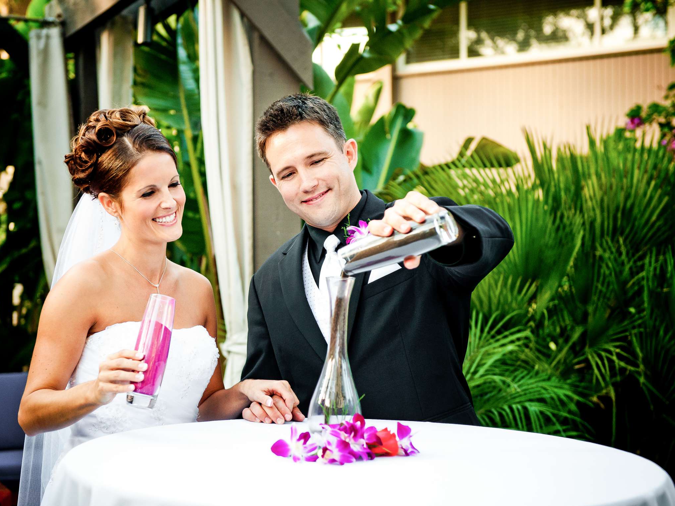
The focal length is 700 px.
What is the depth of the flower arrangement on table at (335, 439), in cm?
150.3
